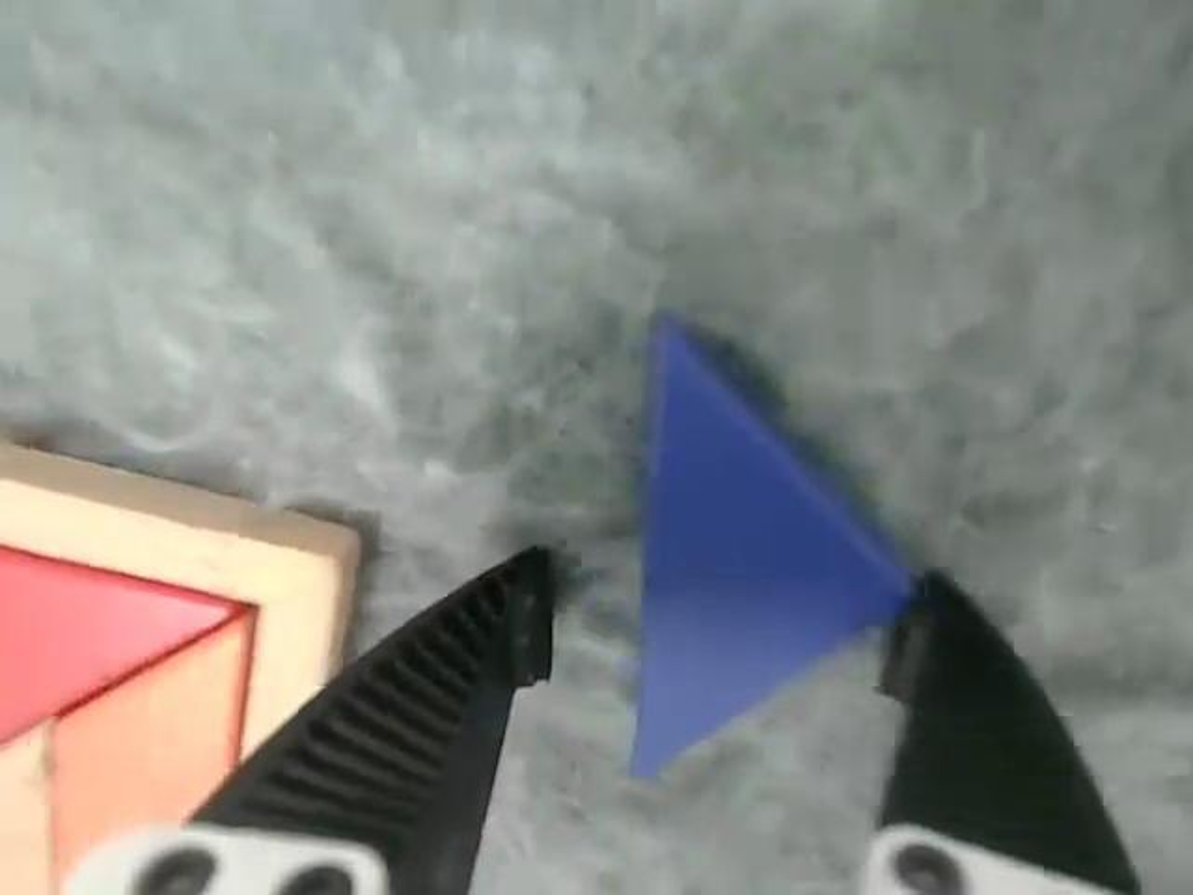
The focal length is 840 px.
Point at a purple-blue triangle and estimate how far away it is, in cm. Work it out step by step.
Location: (765, 577)
Edges: (645, 545), (900, 559)
Span in pixels = sqrt((900 - 645)^2 + (559 - 545)^2) = 255 px
Actual span: about 3.4 cm
Distance from the camera = focal length * actual span / span in pixels = 840 * 3.4 / 255 = 11.2 cm
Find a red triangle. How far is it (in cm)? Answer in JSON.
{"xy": [81, 625], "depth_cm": 11.6}
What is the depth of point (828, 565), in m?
0.11
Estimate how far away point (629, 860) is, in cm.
14.2
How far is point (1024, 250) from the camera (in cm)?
10.2
